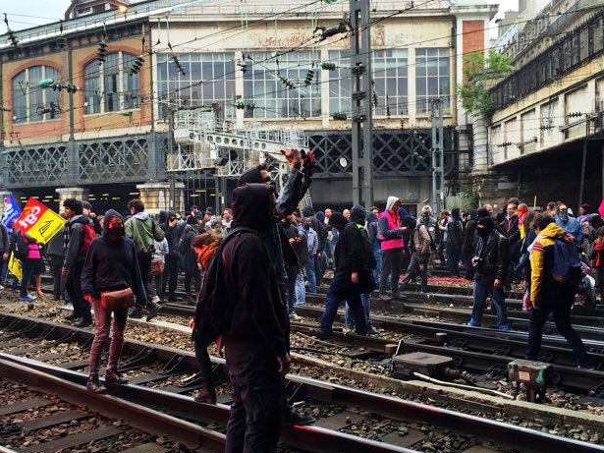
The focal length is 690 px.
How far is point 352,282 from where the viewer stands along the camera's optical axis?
32.6 feet

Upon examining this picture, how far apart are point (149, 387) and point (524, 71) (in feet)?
85.0

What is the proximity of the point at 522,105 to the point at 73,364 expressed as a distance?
24.5 metres

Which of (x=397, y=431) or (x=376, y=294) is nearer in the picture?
(x=397, y=431)

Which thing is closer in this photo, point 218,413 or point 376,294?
point 218,413

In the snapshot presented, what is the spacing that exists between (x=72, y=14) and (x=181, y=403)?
56.8 meters

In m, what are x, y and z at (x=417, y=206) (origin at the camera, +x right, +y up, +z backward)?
(6.44, 1.09, -38.32)

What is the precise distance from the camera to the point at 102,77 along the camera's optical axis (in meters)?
41.1

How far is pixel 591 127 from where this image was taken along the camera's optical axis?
71.1ft

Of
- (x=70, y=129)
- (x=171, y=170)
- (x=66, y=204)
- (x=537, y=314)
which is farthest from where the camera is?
(x=70, y=129)

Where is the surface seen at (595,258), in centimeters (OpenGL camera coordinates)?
(553, -61, -1293)

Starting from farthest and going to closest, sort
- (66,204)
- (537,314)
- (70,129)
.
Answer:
(70,129) → (66,204) → (537,314)

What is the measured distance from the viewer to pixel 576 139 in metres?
22.4

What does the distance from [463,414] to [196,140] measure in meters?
26.4

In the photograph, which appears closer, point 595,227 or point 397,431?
point 397,431

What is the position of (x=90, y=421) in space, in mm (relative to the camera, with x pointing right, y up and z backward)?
(-2095, -1931, -6885)

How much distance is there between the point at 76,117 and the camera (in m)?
41.9

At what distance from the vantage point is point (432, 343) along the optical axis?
33.4 feet

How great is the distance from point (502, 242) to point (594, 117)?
12832 mm

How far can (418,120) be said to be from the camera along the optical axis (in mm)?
37893

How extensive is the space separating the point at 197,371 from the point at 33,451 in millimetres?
2644

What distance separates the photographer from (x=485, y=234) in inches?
423

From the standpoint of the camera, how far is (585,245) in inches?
559
